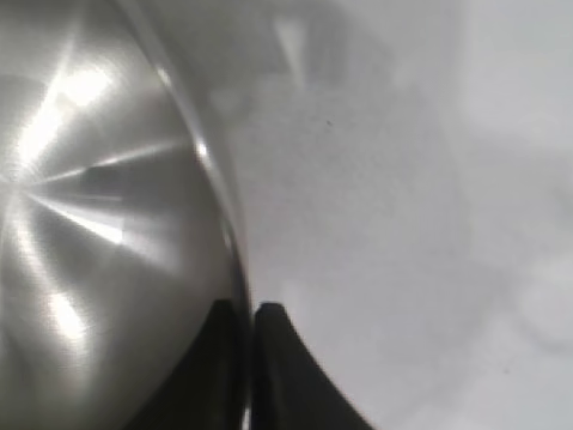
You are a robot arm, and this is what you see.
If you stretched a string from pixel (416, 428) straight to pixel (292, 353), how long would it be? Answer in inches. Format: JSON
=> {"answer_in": 7}
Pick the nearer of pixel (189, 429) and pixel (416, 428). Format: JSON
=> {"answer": "pixel (189, 429)"}
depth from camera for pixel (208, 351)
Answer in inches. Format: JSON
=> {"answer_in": 4}
